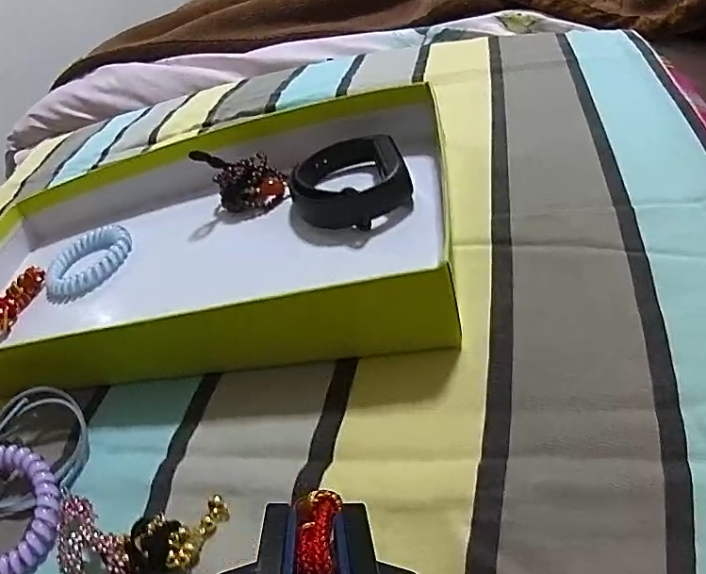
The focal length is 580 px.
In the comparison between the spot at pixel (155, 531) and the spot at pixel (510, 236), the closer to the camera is the spot at pixel (155, 531).
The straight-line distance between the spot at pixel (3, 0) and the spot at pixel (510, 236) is 163.3 centimeters.
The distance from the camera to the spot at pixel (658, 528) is 12.1 centimeters.
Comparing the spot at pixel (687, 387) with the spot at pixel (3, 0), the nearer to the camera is the spot at pixel (687, 387).
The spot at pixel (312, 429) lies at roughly 17.8 centimeters from the camera.
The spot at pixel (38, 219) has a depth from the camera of 34.8 centimeters.
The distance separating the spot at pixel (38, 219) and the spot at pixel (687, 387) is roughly 37.4 centimeters.
